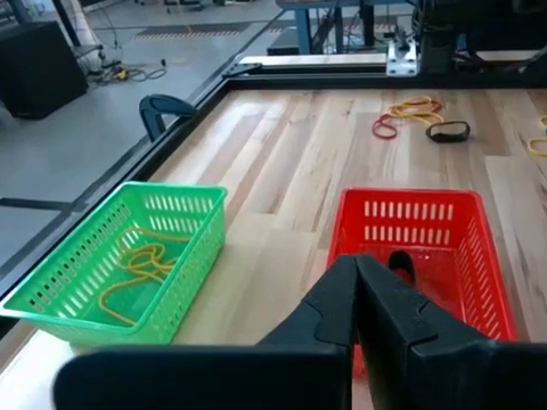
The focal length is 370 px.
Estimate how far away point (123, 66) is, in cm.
366.8
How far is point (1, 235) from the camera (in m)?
1.803
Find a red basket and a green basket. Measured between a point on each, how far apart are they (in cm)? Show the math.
Red basket: pixel (426, 222), depth ≈ 32.1 cm
Green basket: pixel (51, 301), depth ≈ 28.0 cm
Gap in the image plane ≈ 30.4 cm
Depth gap = 32.1 - 28.0 = 4.1 cm
Total distance = sqrt(gap in the image plane^2 + depth gap^2) = sqrt(30.4^2 + 4.1^2) = 30.7 cm
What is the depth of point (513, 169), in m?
0.417
